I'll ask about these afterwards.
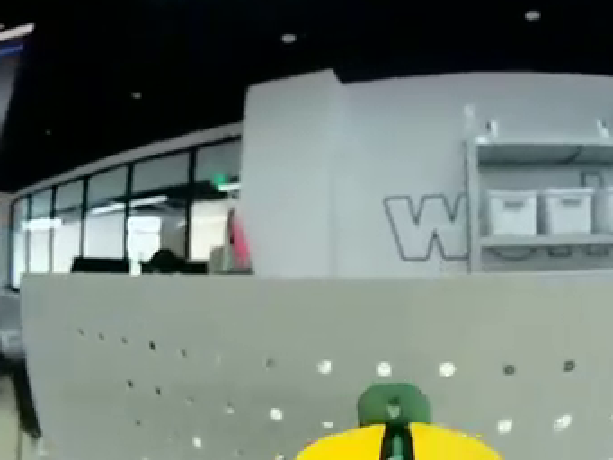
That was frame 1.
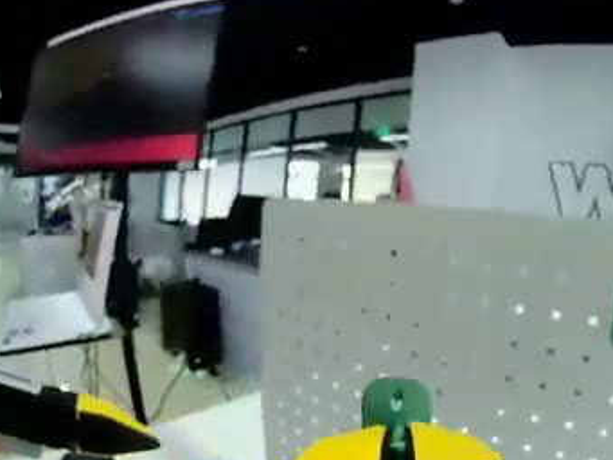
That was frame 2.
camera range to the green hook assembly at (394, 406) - 12 cm
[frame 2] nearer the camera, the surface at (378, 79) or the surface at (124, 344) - the surface at (124, 344)
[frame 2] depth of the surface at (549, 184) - 228 cm
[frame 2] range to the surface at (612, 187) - 194 cm
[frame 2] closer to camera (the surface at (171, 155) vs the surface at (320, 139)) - the surface at (171, 155)
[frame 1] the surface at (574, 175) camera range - 210 cm
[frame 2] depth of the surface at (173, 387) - 232 cm
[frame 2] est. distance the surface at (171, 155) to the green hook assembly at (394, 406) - 61 cm
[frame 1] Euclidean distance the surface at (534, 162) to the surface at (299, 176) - 166 cm
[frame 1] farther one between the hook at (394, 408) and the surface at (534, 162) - the surface at (534, 162)
